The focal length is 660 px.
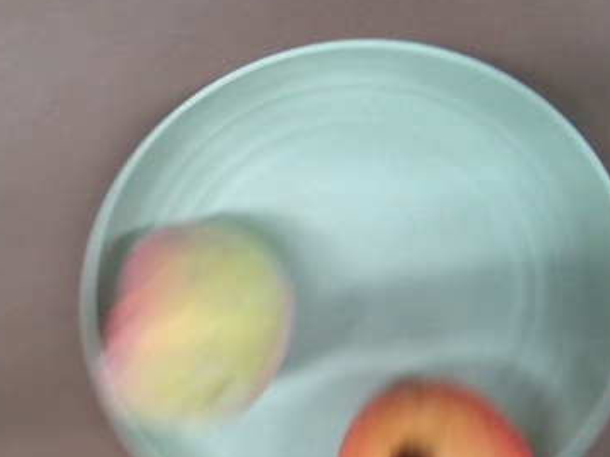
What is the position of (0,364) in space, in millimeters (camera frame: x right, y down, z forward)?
(-148, 66, 305)

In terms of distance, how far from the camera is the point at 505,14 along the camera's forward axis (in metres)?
0.268

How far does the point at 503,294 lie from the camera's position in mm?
293

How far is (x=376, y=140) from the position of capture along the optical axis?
27.4cm

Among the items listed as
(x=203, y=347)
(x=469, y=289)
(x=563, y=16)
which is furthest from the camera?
(x=469, y=289)

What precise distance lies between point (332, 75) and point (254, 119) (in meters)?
0.035

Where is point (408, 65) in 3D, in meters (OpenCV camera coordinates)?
(0.039, -0.061, 0.257)

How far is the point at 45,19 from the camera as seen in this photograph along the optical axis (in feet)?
0.879

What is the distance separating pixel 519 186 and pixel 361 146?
67 mm

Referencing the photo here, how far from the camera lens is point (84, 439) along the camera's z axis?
1.031 ft

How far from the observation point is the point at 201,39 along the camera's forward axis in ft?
0.885

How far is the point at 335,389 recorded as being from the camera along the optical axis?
0.304 m

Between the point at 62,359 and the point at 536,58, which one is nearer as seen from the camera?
the point at 536,58

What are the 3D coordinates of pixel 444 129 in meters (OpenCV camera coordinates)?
(0.055, -0.039, 0.271)

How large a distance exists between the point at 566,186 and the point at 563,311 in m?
0.056

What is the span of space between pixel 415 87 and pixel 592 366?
141 millimetres

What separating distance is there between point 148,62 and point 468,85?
127 millimetres

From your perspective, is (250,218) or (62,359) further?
(62,359)

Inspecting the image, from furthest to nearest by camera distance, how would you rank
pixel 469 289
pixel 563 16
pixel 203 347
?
1. pixel 469 289
2. pixel 563 16
3. pixel 203 347

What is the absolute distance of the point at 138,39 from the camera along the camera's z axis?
270 mm

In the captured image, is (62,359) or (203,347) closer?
(203,347)

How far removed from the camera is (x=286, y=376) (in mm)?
301

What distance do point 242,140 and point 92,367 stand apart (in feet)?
0.420
